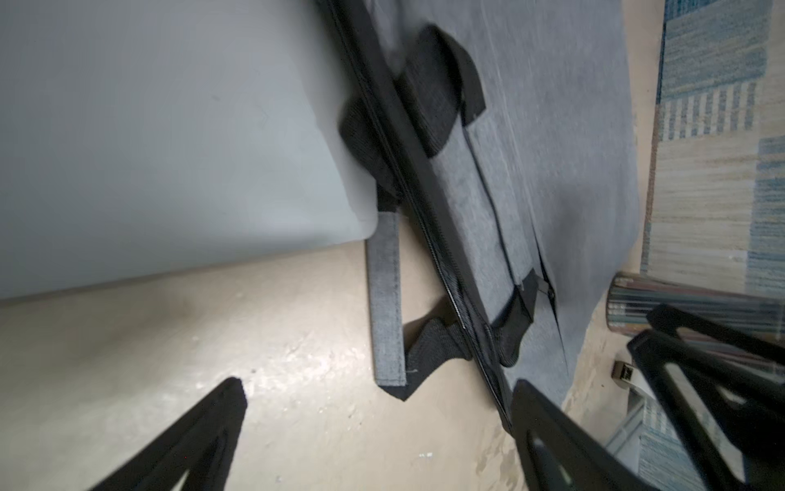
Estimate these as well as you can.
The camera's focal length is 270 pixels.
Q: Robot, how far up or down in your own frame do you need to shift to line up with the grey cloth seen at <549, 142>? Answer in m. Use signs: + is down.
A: -0.058
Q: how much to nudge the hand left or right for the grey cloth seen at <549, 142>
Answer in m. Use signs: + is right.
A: 0.118
